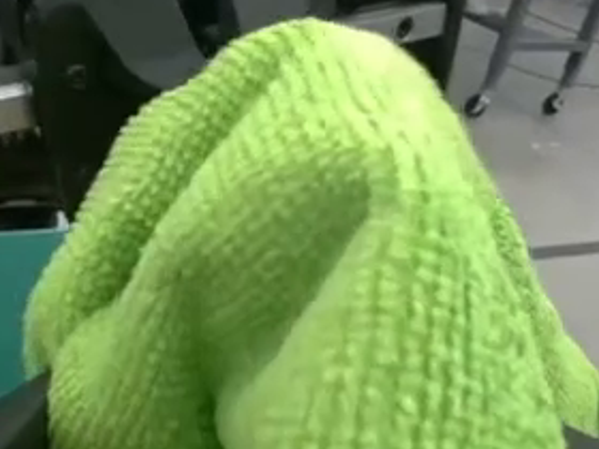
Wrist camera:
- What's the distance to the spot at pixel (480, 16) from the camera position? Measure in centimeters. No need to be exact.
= 377
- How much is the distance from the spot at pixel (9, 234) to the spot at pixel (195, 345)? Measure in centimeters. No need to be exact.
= 32
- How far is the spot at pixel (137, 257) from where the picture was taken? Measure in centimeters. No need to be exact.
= 9
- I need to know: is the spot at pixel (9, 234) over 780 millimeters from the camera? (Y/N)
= N
